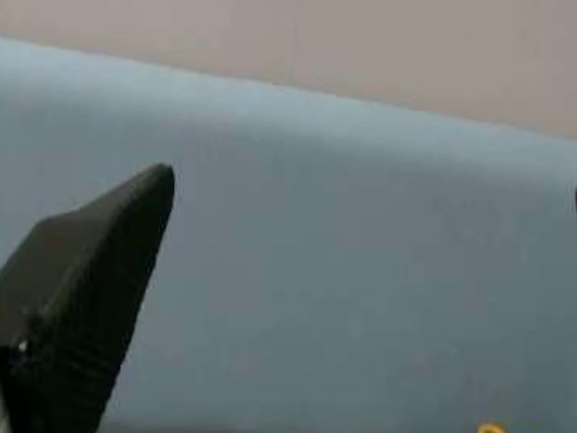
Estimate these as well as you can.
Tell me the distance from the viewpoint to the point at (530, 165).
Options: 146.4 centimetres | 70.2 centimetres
70.2 centimetres

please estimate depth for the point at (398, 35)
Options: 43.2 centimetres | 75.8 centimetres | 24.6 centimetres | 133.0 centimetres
75.8 centimetres

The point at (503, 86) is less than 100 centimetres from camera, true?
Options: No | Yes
Yes

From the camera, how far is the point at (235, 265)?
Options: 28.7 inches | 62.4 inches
28.7 inches

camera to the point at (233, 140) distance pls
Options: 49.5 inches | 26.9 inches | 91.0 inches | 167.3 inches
26.9 inches

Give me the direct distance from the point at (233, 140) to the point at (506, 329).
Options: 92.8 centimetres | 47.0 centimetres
47.0 centimetres

